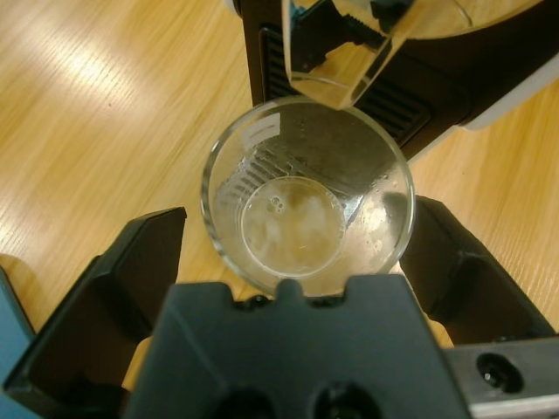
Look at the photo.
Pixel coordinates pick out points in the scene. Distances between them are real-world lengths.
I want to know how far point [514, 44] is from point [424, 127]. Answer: 3.9 centimeters
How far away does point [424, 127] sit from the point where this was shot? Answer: 10.0 centimeters
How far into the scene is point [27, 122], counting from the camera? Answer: 19.5 centimeters
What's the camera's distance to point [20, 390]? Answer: 4.8 centimeters
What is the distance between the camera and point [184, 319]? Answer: 5.1 centimeters
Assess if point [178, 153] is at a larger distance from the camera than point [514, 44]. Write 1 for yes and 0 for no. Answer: 1
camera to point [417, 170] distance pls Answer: 21.0 centimeters
